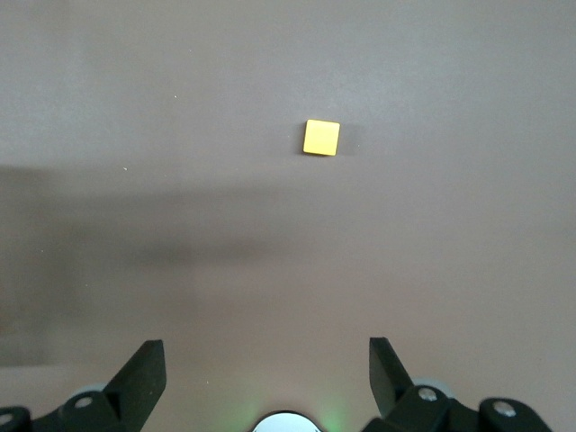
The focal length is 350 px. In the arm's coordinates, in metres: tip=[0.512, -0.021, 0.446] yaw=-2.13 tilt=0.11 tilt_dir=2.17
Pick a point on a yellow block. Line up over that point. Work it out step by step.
Yellow block: at (320, 139)
Where the gripper would land: (292, 194)
Gap right in the picture ≈ 0.047 m
Gap up in the picture ≈ 0.093 m
Picture right, in the arm's axes = (cos(yaw), sin(yaw)) = (cos(-2.13), sin(-2.13)) = (-0.531, -0.848)
Picture up, in the arm's axes = (-sin(yaw), cos(yaw)) = (0.848, -0.531)
Move = gap right × picture right + gap up × picture up = 0.047 × (-0.531, -0.848) + 0.093 × (0.848, -0.531) = (0.054, -0.089) m
Goal = tip + move = (0.512, -0.021) + (0.054, -0.089) = (0.566, -0.110) m
Length of the move = √(0.054² + (-0.089)²) = 0.104 m
Lined up already (within 0.02 m)? 0.104 ≥ 0.02, so no
